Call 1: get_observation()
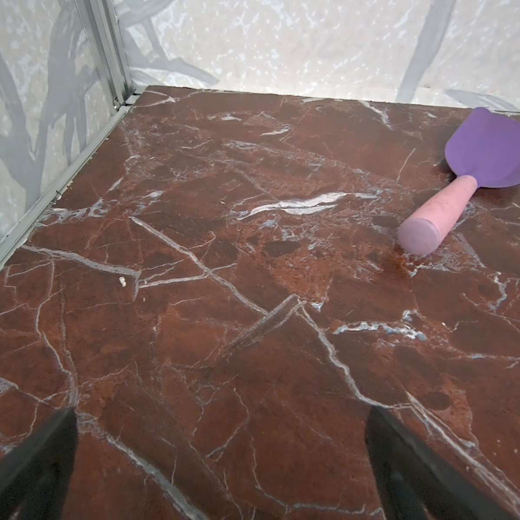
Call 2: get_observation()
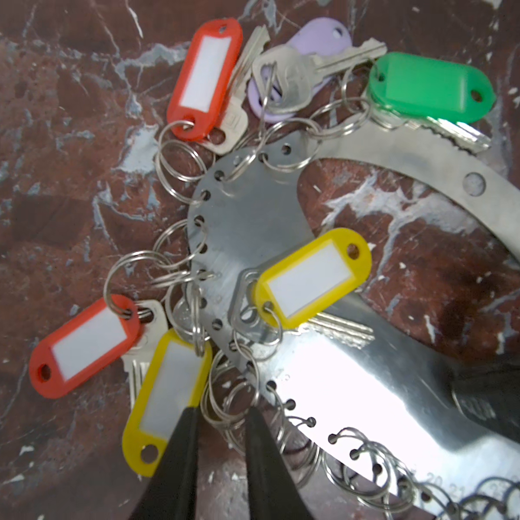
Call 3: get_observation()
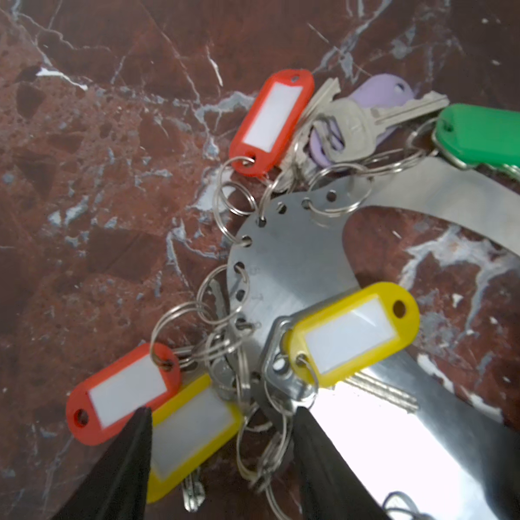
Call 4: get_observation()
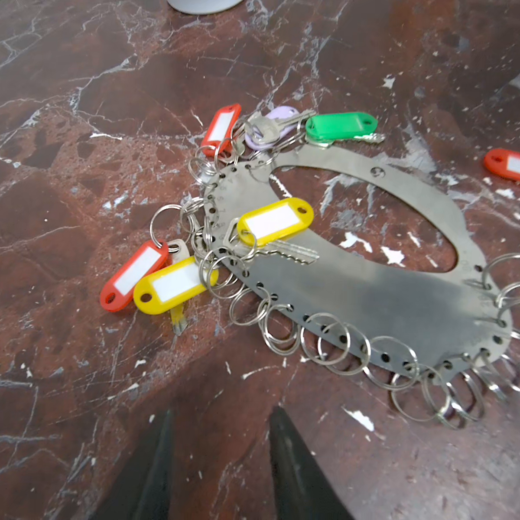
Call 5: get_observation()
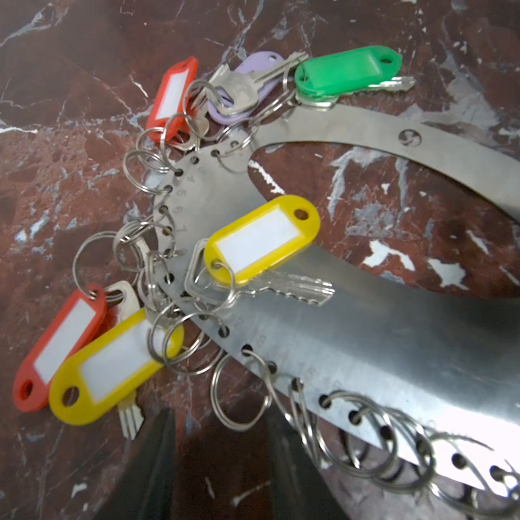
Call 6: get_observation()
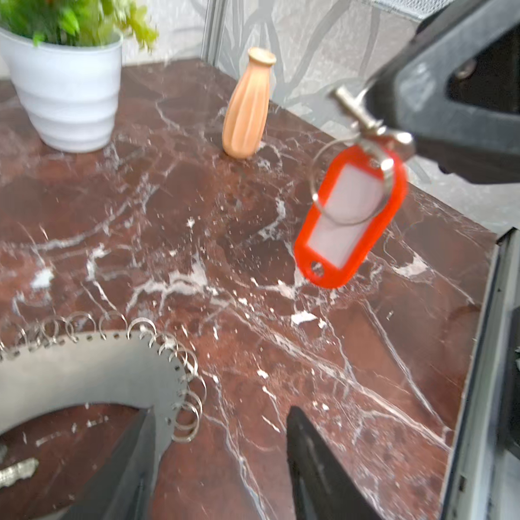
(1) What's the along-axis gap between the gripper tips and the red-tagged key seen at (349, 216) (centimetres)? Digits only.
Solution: 2.3
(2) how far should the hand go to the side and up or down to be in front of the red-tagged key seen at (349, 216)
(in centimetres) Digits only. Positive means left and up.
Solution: [-4.0, 5.9]
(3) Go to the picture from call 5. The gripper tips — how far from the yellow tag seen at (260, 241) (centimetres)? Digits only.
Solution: 6.2
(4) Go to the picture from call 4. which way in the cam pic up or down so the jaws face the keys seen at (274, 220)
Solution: up
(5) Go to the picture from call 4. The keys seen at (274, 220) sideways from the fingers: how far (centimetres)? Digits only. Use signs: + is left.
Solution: -3.4
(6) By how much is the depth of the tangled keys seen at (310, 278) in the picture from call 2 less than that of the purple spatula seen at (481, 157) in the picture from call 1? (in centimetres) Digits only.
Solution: 15.0
